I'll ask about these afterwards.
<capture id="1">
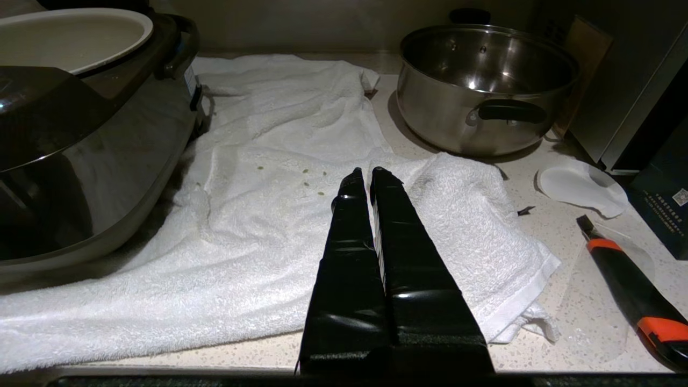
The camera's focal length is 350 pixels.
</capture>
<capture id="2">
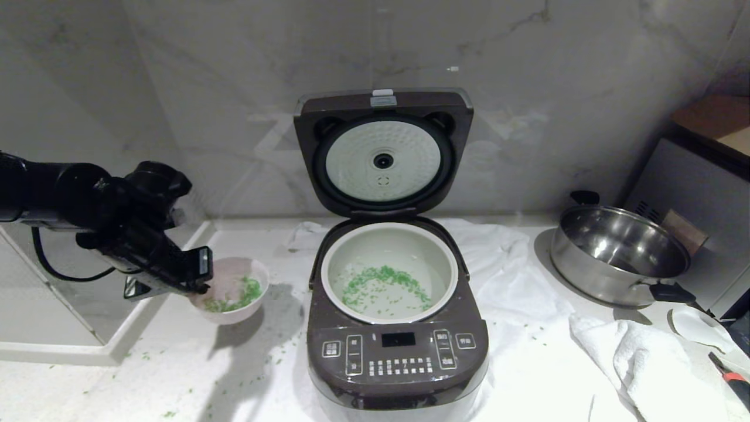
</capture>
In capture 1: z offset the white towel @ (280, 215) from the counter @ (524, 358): 4.1 inches
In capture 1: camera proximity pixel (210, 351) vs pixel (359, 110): pixel (210, 351)
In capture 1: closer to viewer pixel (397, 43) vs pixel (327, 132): pixel (327, 132)
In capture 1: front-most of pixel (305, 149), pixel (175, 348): pixel (175, 348)
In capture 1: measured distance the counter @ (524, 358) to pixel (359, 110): 16.0 inches
